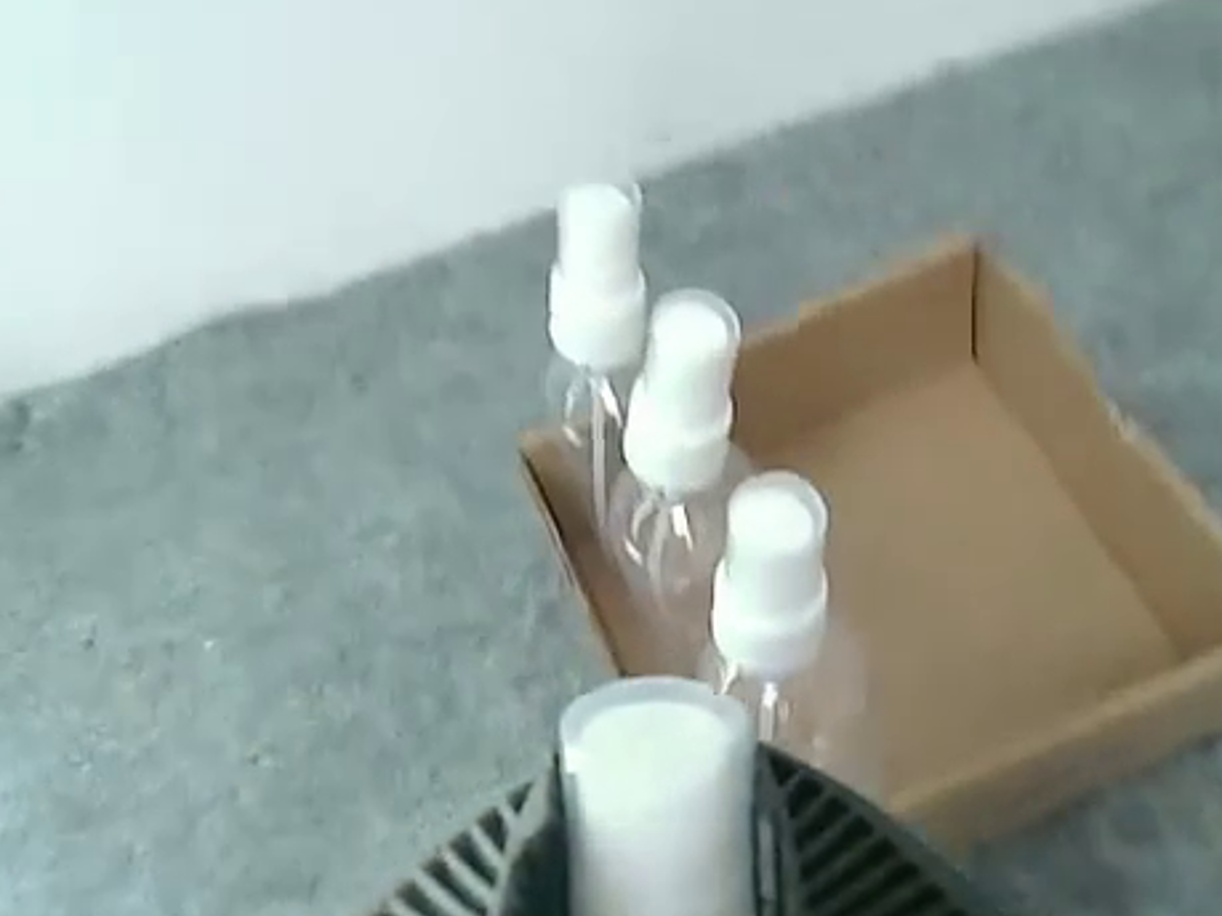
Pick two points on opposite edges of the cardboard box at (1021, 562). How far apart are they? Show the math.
Physical span ≈ 17.4 cm
Opposite edges: (895, 273), (1116, 778)
Apparent span = sqrt((1116 - 895)^2 + (778 - 273)^2) = 551 px
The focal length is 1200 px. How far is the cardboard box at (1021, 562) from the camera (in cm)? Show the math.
Depth = focal length * physical span / apparent span = 1200 * 17.4 / 551 = 37.9 cm
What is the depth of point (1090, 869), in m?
0.33
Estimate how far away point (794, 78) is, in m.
0.51
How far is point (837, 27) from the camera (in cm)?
49.2
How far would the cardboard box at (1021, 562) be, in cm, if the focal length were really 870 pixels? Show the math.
Depth = focal length * physical span / apparent span = 870 * 17.4 / 551 = 27.5 cm
